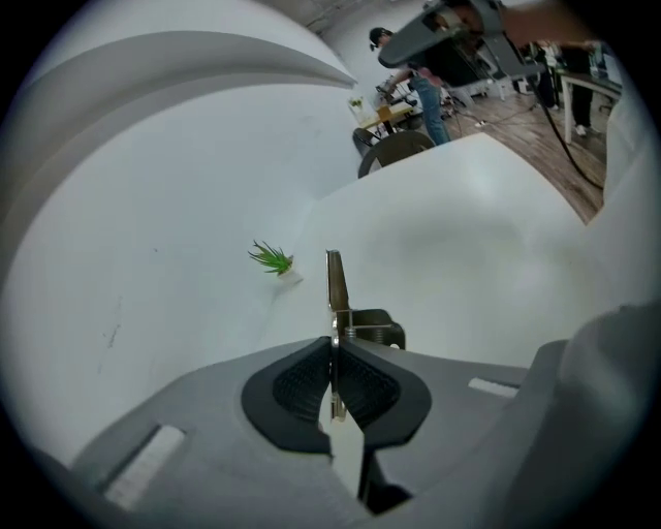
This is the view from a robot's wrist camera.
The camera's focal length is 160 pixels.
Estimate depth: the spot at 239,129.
Its depth is about 36.4cm.

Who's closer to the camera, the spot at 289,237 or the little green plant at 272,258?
The little green plant at 272,258 is closest.

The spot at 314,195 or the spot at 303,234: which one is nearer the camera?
The spot at 303,234, I think.

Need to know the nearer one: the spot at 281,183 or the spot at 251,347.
The spot at 251,347 is closer to the camera.

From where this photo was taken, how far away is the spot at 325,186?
68.9cm.

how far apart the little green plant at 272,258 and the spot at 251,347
Around 21.7cm, point to point.

